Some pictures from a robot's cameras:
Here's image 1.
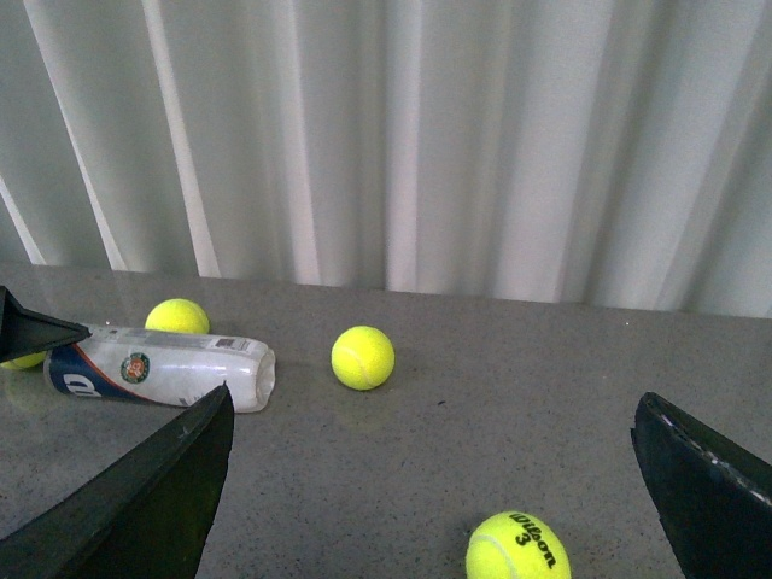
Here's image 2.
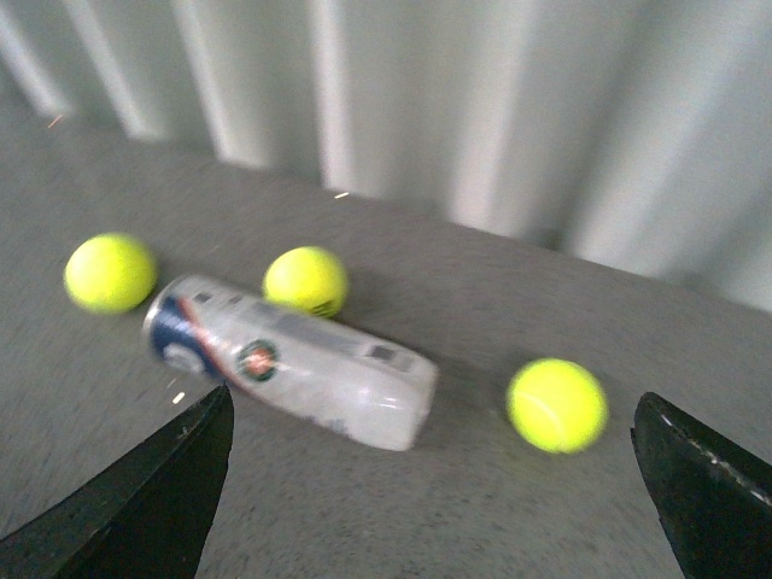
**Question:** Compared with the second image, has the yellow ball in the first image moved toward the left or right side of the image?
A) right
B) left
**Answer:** B

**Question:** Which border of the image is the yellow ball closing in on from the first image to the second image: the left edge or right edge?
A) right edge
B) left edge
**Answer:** A

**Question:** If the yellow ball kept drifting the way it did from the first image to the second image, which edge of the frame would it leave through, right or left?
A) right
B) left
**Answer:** A

